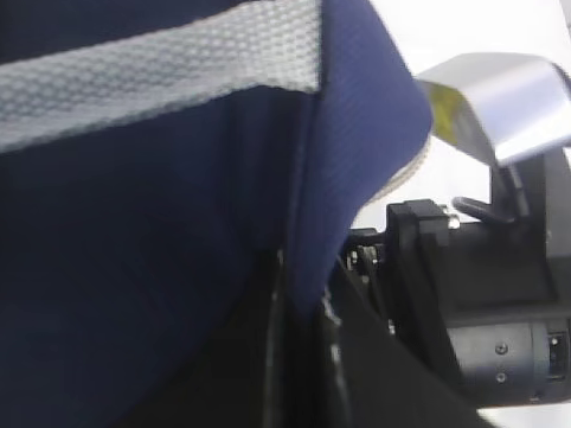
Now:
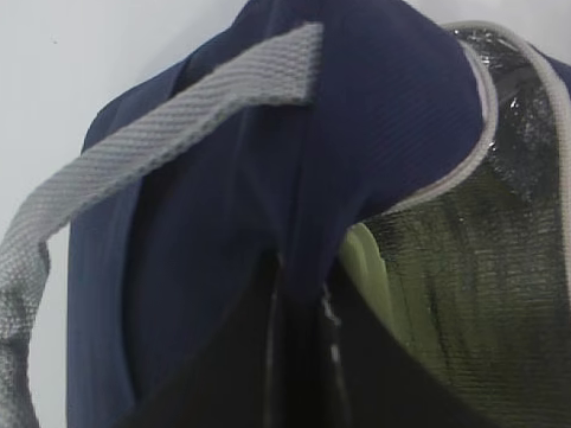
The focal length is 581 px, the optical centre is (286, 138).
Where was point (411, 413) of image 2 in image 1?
on the gripper
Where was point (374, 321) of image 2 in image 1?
on the gripper
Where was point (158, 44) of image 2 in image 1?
out of view
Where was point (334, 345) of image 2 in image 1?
on the gripper
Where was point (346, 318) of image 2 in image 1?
on the gripper
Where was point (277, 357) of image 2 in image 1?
on the gripper
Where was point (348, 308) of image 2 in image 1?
on the gripper
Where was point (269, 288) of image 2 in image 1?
on the gripper
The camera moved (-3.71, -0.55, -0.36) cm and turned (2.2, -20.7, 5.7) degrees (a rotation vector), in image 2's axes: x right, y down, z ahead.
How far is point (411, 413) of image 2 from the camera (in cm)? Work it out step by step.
Same point in image 1: it moves with the camera, so can't triangulate
Depth by eye ≈ 6.5 cm
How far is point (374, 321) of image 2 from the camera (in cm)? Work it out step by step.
Same point in image 1: it moves with the camera, so can't triangulate
Depth by eye ≈ 8.8 cm
